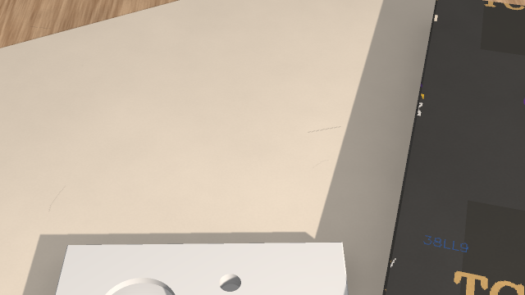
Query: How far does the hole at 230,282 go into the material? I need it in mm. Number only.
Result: 6
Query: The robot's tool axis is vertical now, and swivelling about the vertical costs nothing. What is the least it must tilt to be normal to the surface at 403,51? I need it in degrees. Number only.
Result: 0
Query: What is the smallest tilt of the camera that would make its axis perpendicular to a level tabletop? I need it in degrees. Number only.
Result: 48
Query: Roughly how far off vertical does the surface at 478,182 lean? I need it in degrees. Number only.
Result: 90
